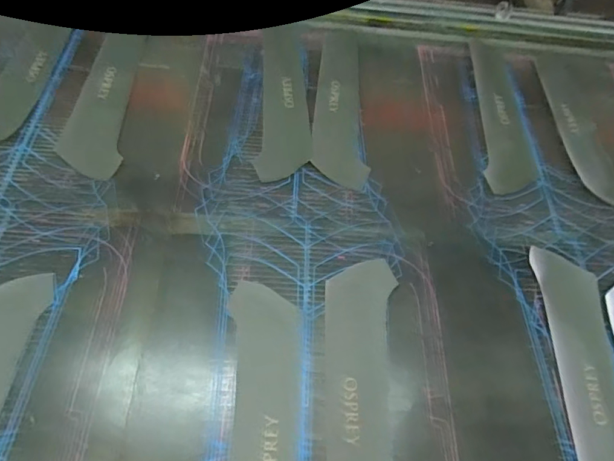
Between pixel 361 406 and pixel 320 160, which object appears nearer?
pixel 361 406

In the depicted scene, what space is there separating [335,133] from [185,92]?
32.2 cm

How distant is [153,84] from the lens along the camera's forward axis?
0.95 metres

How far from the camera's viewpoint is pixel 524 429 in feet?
2.12

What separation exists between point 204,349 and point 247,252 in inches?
6.60

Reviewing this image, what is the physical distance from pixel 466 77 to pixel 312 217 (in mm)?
521

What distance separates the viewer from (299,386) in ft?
2.11

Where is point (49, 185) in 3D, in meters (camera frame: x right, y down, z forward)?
(-0.442, -0.077, 0.796)

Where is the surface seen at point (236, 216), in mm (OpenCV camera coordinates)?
(-121, -25, 786)

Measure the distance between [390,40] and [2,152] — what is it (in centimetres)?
84.2

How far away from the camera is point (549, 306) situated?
734mm

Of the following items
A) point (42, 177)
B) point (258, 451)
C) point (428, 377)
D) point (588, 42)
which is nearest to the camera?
point (258, 451)

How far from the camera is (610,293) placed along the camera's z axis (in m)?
0.74

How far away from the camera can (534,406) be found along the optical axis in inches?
25.90

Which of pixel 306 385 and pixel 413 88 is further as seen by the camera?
pixel 413 88

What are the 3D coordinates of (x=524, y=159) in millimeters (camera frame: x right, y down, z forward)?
(437, -143, 902)

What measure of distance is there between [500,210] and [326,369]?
0.44 meters

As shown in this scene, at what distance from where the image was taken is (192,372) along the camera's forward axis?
64.5 cm

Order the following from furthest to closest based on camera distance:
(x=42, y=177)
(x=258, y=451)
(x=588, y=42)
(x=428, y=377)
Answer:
(x=588, y=42) > (x=42, y=177) > (x=428, y=377) > (x=258, y=451)

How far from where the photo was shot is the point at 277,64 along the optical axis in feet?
3.27

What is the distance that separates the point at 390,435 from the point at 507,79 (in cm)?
82.2

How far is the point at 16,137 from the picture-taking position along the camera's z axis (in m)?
0.85

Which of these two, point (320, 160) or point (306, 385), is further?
point (320, 160)
